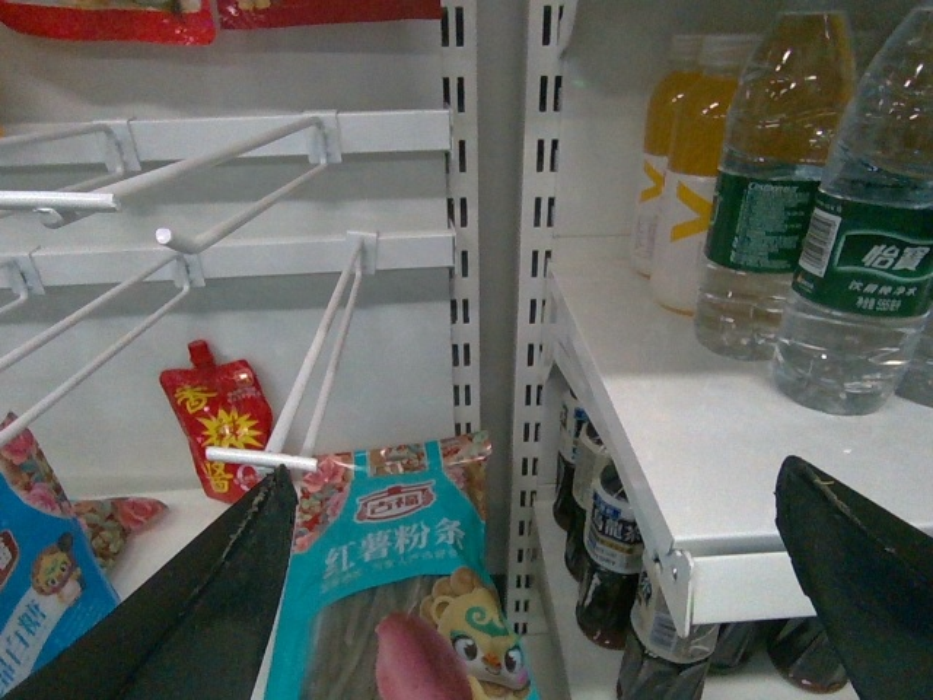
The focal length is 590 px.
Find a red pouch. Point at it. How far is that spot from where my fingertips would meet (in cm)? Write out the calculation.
Where the fingertips would meet: at (534, 498), depth ≈ 10.0 cm
Red pouch: at (222, 409), depth ≈ 57.0 cm
Forward = object depth - fingertip depth = 57.0 - 10.0 = 47.0 cm
Right of the fingertips ≈ -26.5 cm
Down from the fingertips ≈ 1.9 cm
Distance = √(forward² + right² + down²) = √(47.0² + (-26.5)² + 1.9²) = 54.0 cm
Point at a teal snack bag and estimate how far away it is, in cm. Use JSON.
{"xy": [56, 594], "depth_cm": 36.2}
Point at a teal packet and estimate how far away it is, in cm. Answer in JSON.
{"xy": [389, 525], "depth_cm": 52.1}
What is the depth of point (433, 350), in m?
0.584
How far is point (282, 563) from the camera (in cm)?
9.2
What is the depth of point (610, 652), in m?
0.515
